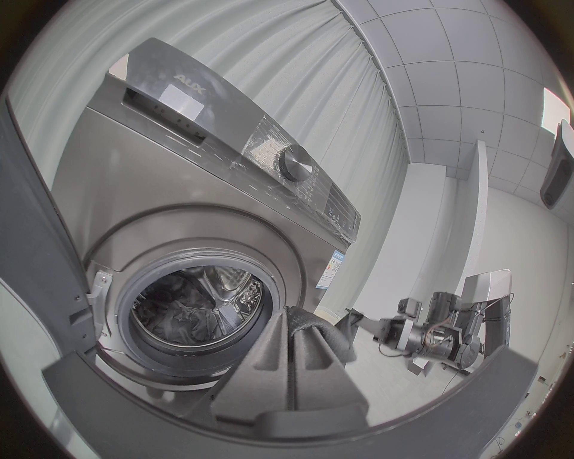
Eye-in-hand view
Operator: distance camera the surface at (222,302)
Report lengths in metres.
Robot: about 0.574 meters
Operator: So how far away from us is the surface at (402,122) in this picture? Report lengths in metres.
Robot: about 1.733 meters
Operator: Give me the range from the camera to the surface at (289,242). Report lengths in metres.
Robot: about 0.288 meters
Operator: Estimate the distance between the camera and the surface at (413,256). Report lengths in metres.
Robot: about 1.927 meters
